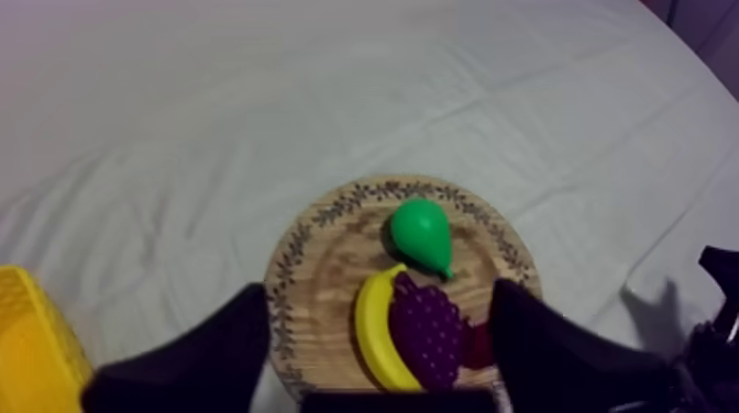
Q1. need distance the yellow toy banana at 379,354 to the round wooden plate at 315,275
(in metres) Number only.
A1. 0.118

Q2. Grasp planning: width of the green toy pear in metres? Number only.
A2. 0.063

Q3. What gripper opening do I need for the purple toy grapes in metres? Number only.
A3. 0.078

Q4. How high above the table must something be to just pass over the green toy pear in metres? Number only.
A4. 0.059

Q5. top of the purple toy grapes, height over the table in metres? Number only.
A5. 0.049

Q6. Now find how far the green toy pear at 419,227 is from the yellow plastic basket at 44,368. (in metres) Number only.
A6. 0.485

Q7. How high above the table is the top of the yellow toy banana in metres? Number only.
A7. 0.035

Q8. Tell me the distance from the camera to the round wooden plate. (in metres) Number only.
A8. 0.472

